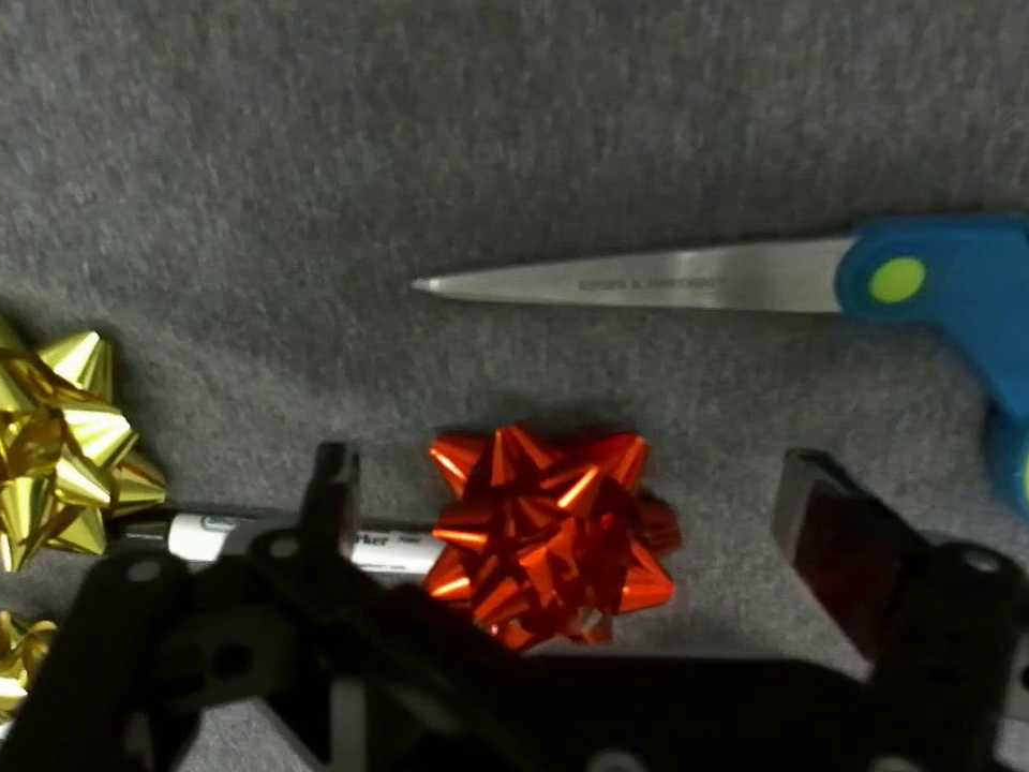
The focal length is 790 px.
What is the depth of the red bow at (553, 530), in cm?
19.4
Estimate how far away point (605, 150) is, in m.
0.155
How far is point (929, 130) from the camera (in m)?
0.147
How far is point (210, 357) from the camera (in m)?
0.192
